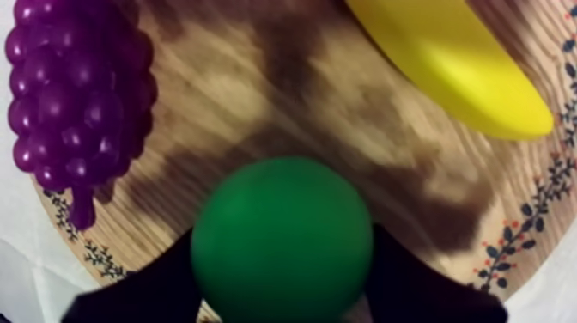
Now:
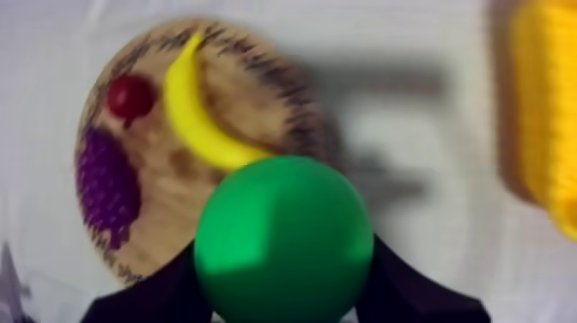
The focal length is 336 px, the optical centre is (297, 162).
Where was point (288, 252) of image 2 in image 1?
moved
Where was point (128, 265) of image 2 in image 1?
[104, 247]
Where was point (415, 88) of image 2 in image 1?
out of view
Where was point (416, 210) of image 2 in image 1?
out of view
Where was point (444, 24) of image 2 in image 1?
out of view
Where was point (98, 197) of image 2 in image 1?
[44, 111]
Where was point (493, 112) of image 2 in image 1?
out of view
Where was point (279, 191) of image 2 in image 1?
moved
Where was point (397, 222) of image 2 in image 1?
out of view
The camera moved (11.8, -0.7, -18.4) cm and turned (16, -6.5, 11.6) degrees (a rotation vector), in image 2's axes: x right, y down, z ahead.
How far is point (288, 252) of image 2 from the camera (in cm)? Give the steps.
In image 1: it moved, so can't triangulate
Depth ≈ 9.2 cm
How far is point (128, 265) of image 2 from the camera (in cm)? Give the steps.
In image 1: (104, 247)
Lens distortion: too large to triangulate
Depth ≈ 33.1 cm
